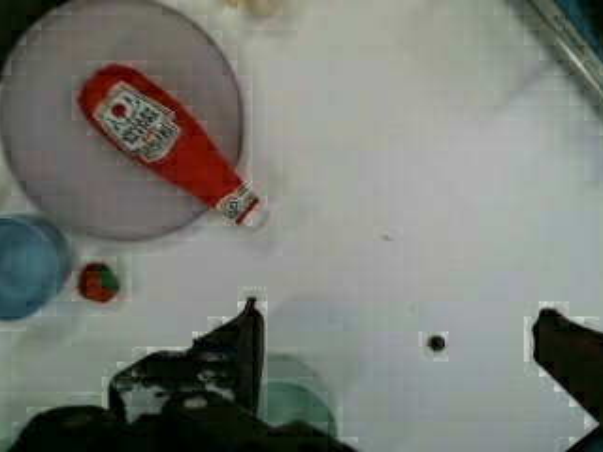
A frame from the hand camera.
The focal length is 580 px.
### Quick one: depth of the spot at pixel (453,264)?
approximately 57.3 centimetres

### Measure the straight-line distance from the spot at pixel (21,351) to the spot at pixel (453,264).
approximately 42.9 centimetres

### For this image, determine the depth of the spot at pixel (187,57).
approximately 54.3 centimetres

### Tell me the distance from the viewpoint to the spot at pixel (375,217).
approximately 57.2 centimetres

### What's the depth to the spot at pixel (317,332)?
approximately 56.6 centimetres

### What's the depth to the spot at pixel (104,277)?
approximately 54.9 centimetres

### How far away does the spot at pixel (21,351) sit from the point where this was shot?
approximately 56.1 centimetres

### What's the length of the vector from the spot at pixel (375,217) to the spot at pixel (394,157)?
approximately 6.2 centimetres

